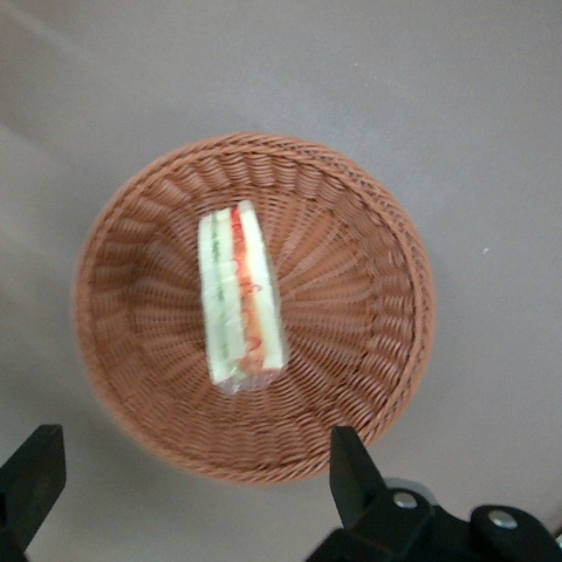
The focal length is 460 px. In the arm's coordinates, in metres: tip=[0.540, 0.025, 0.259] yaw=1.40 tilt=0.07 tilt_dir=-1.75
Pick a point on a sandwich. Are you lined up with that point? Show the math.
Sandwich: at (238, 302)
Where the gripper would land: (230, 330)
Error right in the picture ≈ 0.005 m
Error up in the picture ≈ 0.015 m
Picture right, in the arm's axes = (cos(yaw), sin(yaw)) = (cos(1.40), sin(1.40)) = (0.170, 0.985)
Picture up, in the arm's axes = (-sin(yaw), cos(yaw)) = (-0.985, 0.170)
Move = error right × picture right + error up × picture up = 0.005 × (0.170, 0.985) + 0.015 × (-0.985, 0.170) = (-0.014, 0.007) m
Goal = tip + move = (0.540, 0.025) + (-0.014, 0.007) = (0.526, 0.032) m
Distance to move = √((-0.014)² + 0.007²) = 0.016 m
Lined up (within 0.02 m)? 0.016 < 0.02, so yes
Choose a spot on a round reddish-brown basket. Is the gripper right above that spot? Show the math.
Round reddish-brown basket: at (349, 224)
Where the gripper would land: (230, 330)
Error right in the picture ≈ 0.095 m
Error up in the picture ≈ 0.066 m
Picture right, in the arm's axes = (cos(yaw), sin(yaw)) = (cos(1.40), sin(1.40)) = (0.170, 0.985)
Picture up, in the arm's axes = (-sin(yaw), cos(yaw)) = (-0.985, 0.170)
Move = error right × picture right + error up × picture up = 0.095 × (0.170, 0.985) + 0.066 × (-0.985, 0.170) = (-0.049, 0.105) m
Goal = tip + move = (0.540, 0.025) + (-0.049, 0.105) = (0.491, 0.130) m
Distance to move = √((-0.049)² + 0.105²) = 0.116 m
Lined up (within 0.02 m)? 0.116 ≥ 0.02, so no
